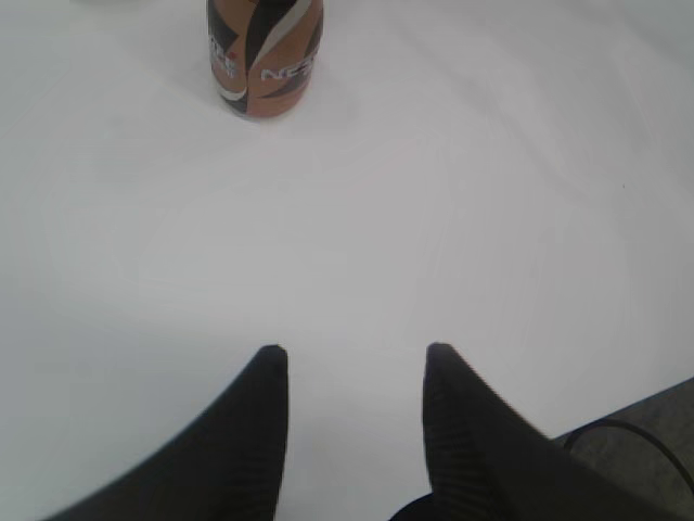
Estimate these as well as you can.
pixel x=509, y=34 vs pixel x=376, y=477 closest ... pixel x=376, y=477
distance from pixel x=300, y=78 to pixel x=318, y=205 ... 7.6 cm
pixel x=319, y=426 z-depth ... 30.6 cm
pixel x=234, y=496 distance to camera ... 7.1 cm
